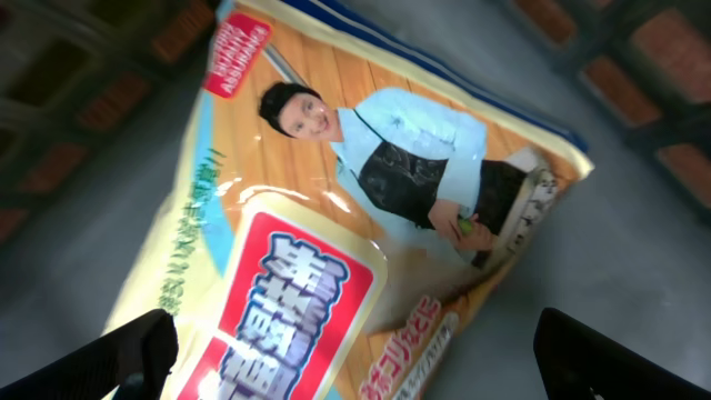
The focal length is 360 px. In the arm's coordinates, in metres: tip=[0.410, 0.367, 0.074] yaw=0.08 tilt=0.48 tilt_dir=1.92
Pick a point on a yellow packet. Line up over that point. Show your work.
Yellow packet: at (367, 200)
Where the gripper would land: (370, 284)
Error right in the image: about 0.000 m
Error up in the image: about 0.034 m
Image right, in the arm's axes = (cos(yaw), sin(yaw)) = (cos(0.08), sin(0.08)) = (0.997, 0.080)
Image up, in the arm's axes = (-sin(yaw), cos(yaw)) = (-0.080, 0.997)
Move = error right * image right + error up * image up = 0.000 * (0.997, 0.080) + 0.034 * (-0.080, 0.997) = (-0.003, 0.034) m
New position = tip + move = (0.410, 0.367) + (-0.003, 0.034) = (0.407, 0.401) m
Distance to move = sqrt((-0.003)^2 + 0.034^2) = 0.034 m
Lined up already (within 0.02 m)? 0.034 >= 0.02, so no
